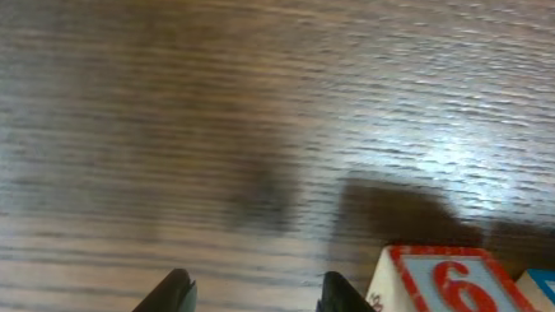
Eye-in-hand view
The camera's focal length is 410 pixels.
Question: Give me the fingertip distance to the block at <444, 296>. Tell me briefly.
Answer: Right now, the block at <444, 296> is 45 mm from the gripper tips.

